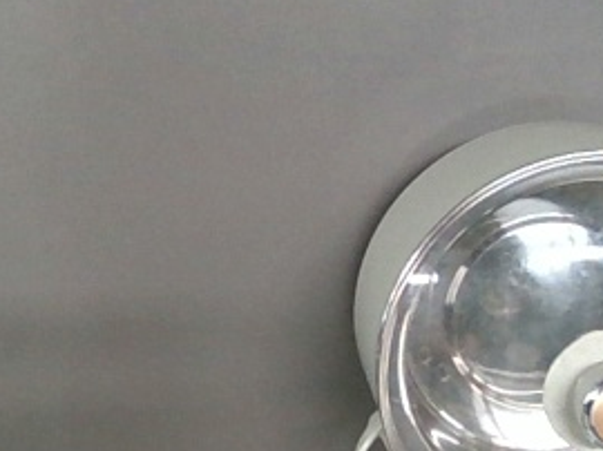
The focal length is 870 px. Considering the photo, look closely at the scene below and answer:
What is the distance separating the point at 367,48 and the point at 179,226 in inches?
6.86

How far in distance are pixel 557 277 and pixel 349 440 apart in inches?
7.61

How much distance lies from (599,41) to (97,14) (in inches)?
12.94

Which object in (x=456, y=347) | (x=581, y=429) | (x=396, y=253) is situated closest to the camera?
(x=581, y=429)

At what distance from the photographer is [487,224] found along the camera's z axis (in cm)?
56.4

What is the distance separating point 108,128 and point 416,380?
26.5 cm

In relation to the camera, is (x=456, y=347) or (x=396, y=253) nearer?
(x=396, y=253)

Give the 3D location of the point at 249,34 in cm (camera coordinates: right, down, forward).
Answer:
(-3.5, -12.4, 57.8)

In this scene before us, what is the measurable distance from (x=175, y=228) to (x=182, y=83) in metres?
0.099

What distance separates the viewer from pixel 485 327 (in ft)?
1.914

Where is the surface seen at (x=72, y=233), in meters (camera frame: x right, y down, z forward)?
(-0.162, 0.006, 0.602)

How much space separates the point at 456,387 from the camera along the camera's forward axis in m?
0.580

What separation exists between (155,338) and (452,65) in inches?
10.98

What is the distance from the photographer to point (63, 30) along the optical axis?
1.882ft

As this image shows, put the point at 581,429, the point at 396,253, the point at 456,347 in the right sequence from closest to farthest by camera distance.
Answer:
the point at 581,429, the point at 396,253, the point at 456,347

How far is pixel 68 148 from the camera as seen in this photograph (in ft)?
1.935

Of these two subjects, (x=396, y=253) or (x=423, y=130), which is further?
(x=423, y=130)

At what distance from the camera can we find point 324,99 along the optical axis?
0.589 metres

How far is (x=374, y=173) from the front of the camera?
59.9 cm

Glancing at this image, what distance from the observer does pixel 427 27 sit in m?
0.581

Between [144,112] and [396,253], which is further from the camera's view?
[144,112]

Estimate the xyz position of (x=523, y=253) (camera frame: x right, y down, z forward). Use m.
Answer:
(0.144, 0.019, 0.573)

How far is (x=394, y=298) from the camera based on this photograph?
48.3cm
